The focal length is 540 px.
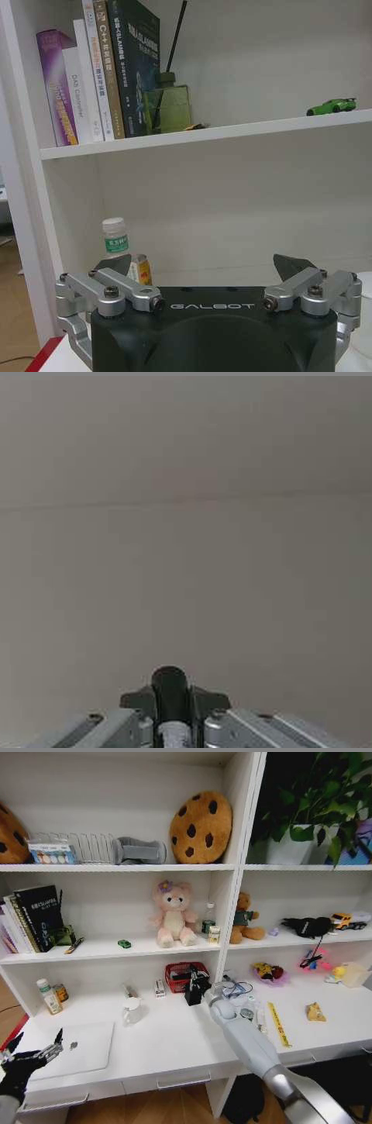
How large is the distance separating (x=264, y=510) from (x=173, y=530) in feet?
0.199

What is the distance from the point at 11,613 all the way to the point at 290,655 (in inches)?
7.63

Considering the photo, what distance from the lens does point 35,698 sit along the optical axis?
0.369 meters

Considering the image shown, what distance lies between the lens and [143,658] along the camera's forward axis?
1.180 ft

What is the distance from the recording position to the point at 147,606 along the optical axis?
0.360 metres

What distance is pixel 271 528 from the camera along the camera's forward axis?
350mm

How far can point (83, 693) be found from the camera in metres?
0.364

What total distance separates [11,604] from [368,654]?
0.241 metres

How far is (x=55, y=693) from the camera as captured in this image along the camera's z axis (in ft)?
1.203

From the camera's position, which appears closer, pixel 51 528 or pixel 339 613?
pixel 339 613

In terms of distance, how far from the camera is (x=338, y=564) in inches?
13.49

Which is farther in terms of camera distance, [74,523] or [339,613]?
[74,523]

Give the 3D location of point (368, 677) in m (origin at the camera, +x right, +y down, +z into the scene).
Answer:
(0.112, 0.072, 0.337)

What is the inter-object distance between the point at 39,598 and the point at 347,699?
0.707 feet

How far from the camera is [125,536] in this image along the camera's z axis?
1.197 ft

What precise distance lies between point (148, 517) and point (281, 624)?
0.367 feet

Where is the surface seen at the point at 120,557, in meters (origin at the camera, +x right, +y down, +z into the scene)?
(-0.045, -0.003, 0.364)

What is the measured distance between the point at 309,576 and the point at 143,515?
116 mm

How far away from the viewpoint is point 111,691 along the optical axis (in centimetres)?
36.4

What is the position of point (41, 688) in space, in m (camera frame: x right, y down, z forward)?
(-0.102, 0.089, 0.368)
